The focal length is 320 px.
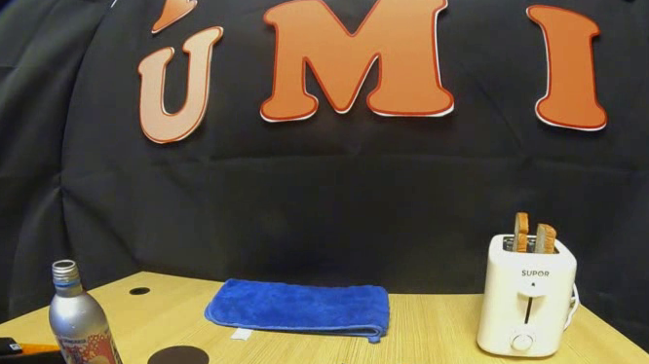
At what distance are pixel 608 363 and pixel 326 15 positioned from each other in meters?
0.803

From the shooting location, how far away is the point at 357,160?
555mm

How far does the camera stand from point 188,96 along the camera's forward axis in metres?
0.646

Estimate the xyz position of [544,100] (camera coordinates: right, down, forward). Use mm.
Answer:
(367, -182, 425)

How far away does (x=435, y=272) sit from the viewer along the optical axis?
53.9 cm

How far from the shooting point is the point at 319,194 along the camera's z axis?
0.584m

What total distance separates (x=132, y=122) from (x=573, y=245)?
3.431ft

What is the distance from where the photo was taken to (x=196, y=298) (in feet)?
1.908

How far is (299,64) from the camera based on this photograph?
563mm

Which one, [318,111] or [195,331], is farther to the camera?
[318,111]

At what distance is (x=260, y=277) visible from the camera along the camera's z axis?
646 millimetres

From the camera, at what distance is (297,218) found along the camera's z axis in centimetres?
60.3

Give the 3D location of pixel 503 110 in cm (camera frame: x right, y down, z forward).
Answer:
(29.9, -15.4, 46.1)

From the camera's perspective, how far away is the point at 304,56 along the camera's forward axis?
1.831 ft

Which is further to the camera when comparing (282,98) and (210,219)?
(210,219)

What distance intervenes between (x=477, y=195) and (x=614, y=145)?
305 mm

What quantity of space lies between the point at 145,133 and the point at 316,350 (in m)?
0.676

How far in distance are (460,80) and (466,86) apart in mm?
15

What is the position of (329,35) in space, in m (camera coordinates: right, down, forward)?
(0.000, -0.324, 0.538)

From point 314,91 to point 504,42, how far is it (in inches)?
14.39
